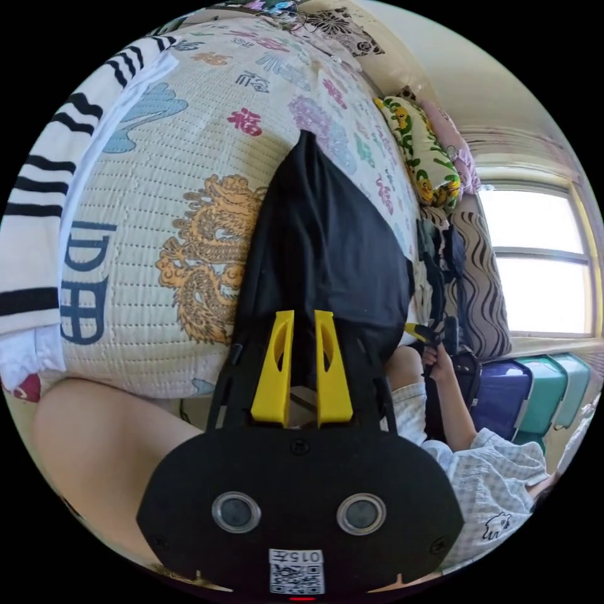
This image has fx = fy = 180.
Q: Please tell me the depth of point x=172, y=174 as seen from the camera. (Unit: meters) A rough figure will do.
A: 0.09 meters
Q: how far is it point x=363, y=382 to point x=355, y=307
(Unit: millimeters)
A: 222 millimeters
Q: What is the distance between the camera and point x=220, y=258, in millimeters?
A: 137 millimeters
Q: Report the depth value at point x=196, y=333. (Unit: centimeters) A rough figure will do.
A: 13 centimeters
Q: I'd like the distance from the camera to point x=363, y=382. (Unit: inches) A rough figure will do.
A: 3 inches
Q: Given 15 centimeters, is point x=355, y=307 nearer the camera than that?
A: Nope
